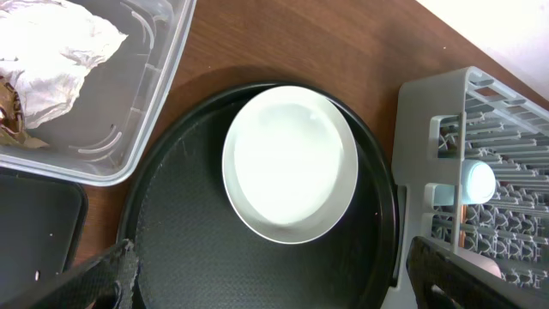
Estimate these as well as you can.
(1) What left-right shift would put the TCP in line with the pale round plate at x=290, y=159? I need it in cm. No need to be exact. Format: JSON Positive means left.
Solution: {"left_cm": -2}
(2) Which way and how far, horizontally and vertically, to line the fingers up with the round black tray at x=212, y=267? I need it in cm. No need to be exact. Format: JSON Positive means left and down.
Solution: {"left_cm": 7, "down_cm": 17}
(3) how should u move the fingers to reach the white napkin at x=57, y=39 (side, height, depth)
I need it in cm. No need to be exact. Format: JSON Use signs: + is left and down and forward.
Solution: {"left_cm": 18, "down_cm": -6, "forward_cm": 17}
